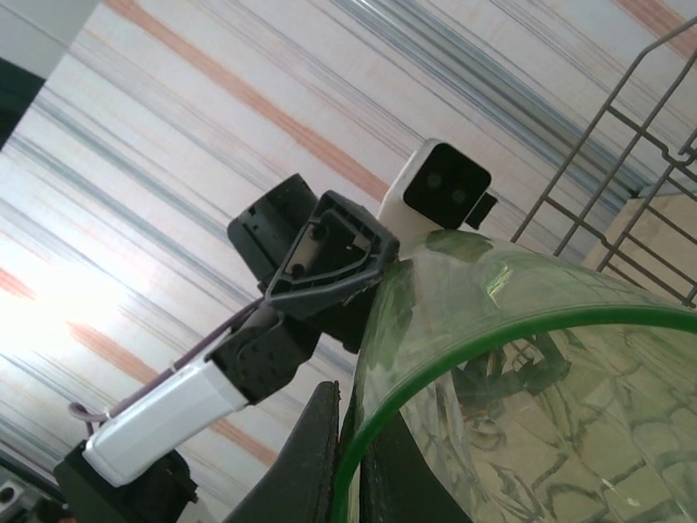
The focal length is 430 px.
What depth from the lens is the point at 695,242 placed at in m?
0.497

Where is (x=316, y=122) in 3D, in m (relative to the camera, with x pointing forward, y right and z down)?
(0.757, -0.052, -0.240)

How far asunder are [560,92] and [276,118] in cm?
46.4

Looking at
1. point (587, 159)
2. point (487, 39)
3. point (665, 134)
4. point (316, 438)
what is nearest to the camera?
point (316, 438)

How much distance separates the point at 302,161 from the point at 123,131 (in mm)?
320

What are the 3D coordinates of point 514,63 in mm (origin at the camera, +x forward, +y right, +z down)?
(664, 263, -304)

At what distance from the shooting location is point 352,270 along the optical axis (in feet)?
0.632

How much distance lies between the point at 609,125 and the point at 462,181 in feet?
1.800

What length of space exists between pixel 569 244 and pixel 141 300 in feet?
2.560

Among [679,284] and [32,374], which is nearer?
[679,284]

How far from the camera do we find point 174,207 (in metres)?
0.766

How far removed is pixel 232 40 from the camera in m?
0.744

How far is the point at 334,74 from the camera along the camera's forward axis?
2.458 feet

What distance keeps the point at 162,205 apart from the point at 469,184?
0.657 metres

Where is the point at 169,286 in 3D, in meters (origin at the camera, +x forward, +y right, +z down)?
(0.776, -0.320, 0.049)

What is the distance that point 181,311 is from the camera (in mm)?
780

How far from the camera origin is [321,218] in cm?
21.8

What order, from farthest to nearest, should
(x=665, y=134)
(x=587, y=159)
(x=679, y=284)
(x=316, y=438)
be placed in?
1. (x=587, y=159)
2. (x=665, y=134)
3. (x=679, y=284)
4. (x=316, y=438)

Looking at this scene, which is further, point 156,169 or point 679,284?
point 156,169

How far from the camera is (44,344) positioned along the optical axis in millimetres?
781

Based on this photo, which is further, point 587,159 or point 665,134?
point 587,159

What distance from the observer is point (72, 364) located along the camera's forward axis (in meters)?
0.784

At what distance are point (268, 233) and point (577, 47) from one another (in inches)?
20.05
